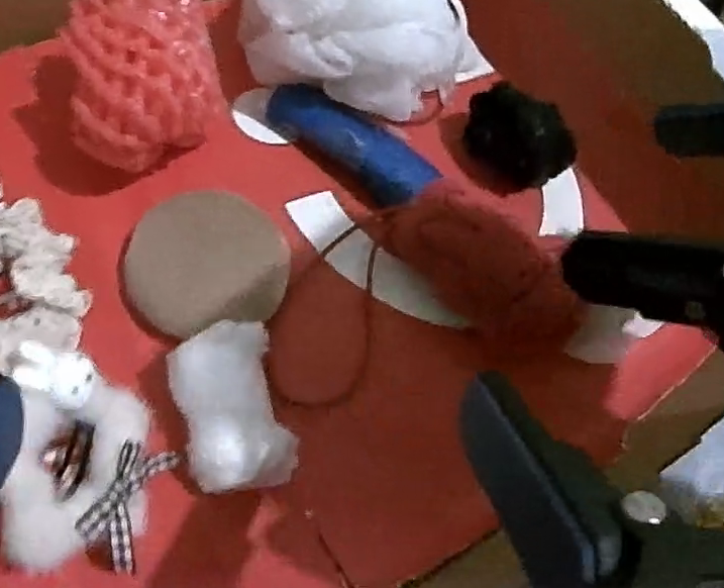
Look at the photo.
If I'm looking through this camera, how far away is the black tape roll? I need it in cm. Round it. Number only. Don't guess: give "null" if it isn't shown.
null
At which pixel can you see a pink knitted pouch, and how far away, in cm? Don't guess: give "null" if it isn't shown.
[138, 67], 18 centimeters
